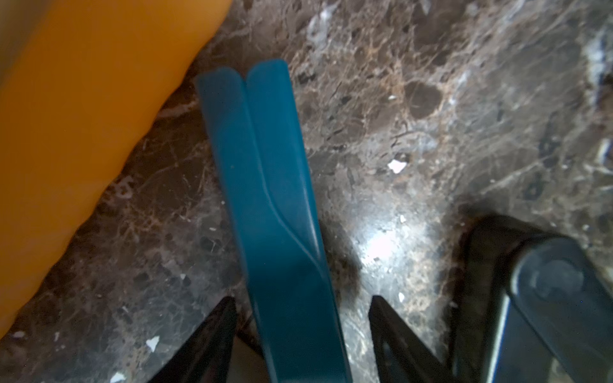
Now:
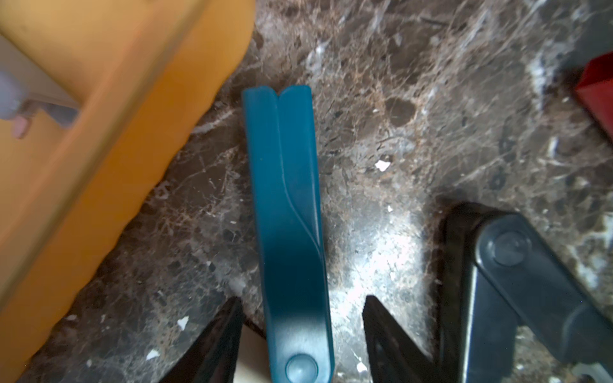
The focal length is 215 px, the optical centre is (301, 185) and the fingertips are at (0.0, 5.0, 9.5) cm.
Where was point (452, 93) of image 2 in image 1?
[488, 78]
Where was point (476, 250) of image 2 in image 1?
[512, 279]
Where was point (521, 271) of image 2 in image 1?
[566, 308]
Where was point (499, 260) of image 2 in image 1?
[541, 294]
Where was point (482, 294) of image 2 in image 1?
[513, 329]
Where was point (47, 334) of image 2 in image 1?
out of view
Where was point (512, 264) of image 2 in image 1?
[556, 299]
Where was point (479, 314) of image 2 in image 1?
[506, 350]
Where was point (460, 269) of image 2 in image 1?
[485, 296]
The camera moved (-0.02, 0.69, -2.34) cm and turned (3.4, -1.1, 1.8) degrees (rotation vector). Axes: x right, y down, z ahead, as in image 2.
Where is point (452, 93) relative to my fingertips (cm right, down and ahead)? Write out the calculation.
In image 1: (488, 78)
Lens distortion: small
With the camera's turn undone = (488, 78) rotated by (-3.4, 1.1, -1.8) degrees = (487, 86)
Shift in x = 487 - 452 = 35 px
Pixels from centre = 487 - 301 = 186 px
Depth = (focal length * move right - pixels from centre * move ahead) / shift = (215 * (-0.02) - 186 * (-2.34)) / 35 = (-4.3 - (-435.24)) / 35 = 430.94 / 35 = 12.3 cm
Right of the camera ~ 8.7 cm
Down from the camera ~ -5.0 cm
Offset = (right, down, depth) - fingertips = (8.7, -5.0, 12.3) - (0.0, 5.0, 9.5) = (8.7, -10.0, 2.8) cm
Is that point where the fingertips would close? no
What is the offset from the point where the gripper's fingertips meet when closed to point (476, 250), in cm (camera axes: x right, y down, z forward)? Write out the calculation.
In image 1: (512, 279)
Lens distortion: small
With the camera's turn undone = (512, 279) rotated by (-3.4, 1.1, -1.8) degrees = (530, 290)
Shift in x = 530 - 476 = 54 px
Pixels from centre = 530 - 301 = 229 px
Depth = (focal length * move right - pixels from centre * move ahead) / shift = (215 * (-0.02) - 229 * (-2.34)) / 54 = (-4.3 - (-535.86)) / 54 = 531.56 / 54 = 9.8 cm
Right of the camera ~ 8.0 cm
Down from the camera ~ 2.8 cm
Offset = (right, down, depth) - fingertips = (8.0, 2.8, 9.8) - (0.0, 5.0, 9.5) = (8.0, -2.2, 0.3) cm
Is that point where the fingertips would close? no
